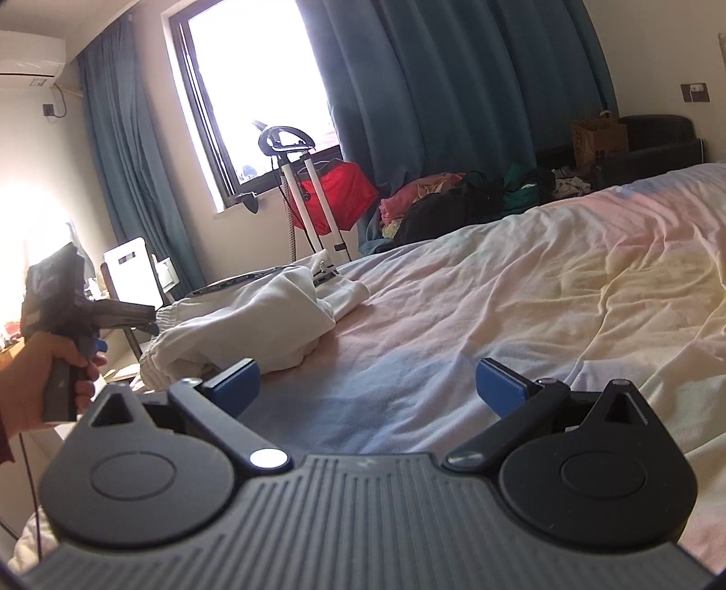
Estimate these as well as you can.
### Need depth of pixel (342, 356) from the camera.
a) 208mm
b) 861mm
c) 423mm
c

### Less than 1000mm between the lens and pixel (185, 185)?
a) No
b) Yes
a

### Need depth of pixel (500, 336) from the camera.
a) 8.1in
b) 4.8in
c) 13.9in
c

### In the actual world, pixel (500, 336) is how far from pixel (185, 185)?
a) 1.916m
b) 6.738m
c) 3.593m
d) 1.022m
a

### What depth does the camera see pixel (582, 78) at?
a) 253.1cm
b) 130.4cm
b

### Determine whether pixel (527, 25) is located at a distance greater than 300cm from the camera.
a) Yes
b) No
b

